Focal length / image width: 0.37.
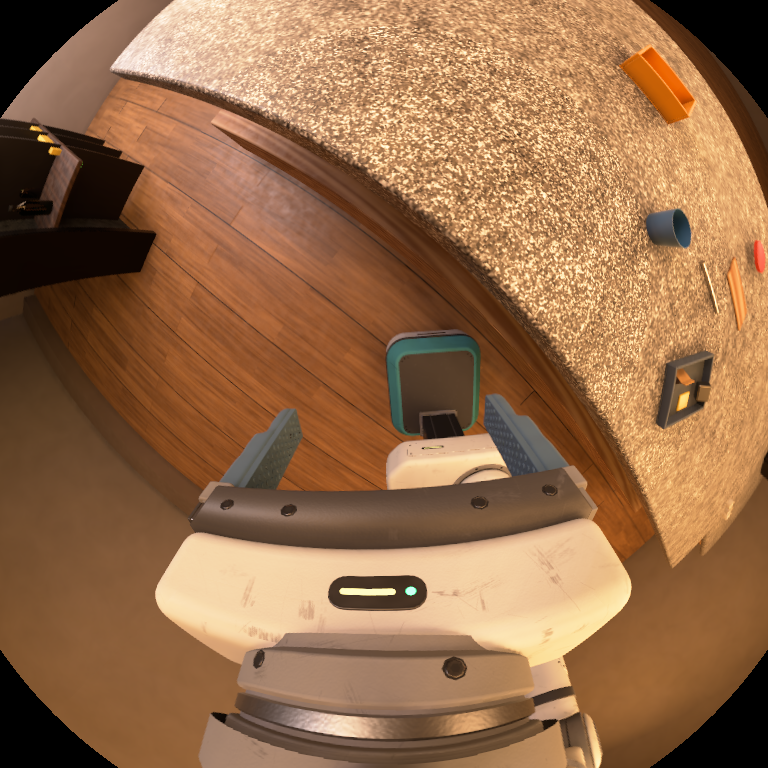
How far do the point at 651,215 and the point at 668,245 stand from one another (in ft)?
0.217

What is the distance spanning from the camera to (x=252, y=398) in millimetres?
1614

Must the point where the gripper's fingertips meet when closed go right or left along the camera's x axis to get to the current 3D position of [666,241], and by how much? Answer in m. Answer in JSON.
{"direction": "right", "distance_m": 0.514}

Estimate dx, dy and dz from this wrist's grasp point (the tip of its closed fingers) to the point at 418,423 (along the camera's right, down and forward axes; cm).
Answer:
(16.2, 17.1, 117.9)

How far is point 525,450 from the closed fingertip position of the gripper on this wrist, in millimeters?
81

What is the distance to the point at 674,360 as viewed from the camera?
39.8 cm

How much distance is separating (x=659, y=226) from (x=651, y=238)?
0.041 m

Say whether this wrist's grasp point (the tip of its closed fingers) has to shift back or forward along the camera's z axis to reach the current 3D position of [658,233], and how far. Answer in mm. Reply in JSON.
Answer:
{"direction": "forward", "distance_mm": 123}

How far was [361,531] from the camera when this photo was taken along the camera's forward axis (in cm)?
6.0

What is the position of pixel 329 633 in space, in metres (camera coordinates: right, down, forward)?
(-0.009, 0.041, 0.033)

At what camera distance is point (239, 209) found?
1208 mm

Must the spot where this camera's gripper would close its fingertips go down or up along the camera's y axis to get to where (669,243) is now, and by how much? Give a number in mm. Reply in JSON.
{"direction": "up", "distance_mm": 277}

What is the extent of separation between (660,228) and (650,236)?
3.8cm

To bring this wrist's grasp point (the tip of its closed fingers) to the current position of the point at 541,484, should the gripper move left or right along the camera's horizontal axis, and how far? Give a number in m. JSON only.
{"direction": "right", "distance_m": 0.040}

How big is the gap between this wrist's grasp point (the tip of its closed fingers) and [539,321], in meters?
0.358

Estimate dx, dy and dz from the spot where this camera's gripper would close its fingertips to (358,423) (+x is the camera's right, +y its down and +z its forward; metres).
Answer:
(-0.155, 0.215, 1.492)

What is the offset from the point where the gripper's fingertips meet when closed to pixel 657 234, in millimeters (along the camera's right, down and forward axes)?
(504, -297, 127)

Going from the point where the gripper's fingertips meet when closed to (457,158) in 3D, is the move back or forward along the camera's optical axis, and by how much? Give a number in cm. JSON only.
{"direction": "forward", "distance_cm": 14.6}

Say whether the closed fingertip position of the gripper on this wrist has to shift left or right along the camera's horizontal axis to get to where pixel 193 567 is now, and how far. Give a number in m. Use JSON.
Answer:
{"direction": "left", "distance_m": 0.049}

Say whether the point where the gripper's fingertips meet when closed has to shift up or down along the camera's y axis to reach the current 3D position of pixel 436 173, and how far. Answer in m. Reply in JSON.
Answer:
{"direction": "up", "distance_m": 0.321}
